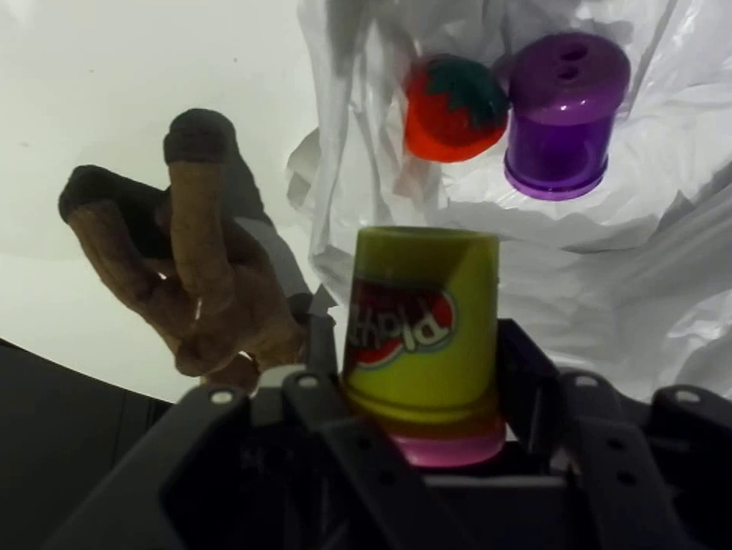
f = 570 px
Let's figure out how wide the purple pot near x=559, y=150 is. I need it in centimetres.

approximately 4.1 cm

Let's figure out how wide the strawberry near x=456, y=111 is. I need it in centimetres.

approximately 4.3 cm

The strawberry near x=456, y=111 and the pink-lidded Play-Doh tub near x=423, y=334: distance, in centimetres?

approximately 13.8 cm

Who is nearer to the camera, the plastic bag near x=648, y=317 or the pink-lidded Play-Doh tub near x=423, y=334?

the pink-lidded Play-Doh tub

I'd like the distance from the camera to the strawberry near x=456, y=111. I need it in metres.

approximately 0.239 m

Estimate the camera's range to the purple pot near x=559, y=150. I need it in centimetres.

approximately 25.2 cm

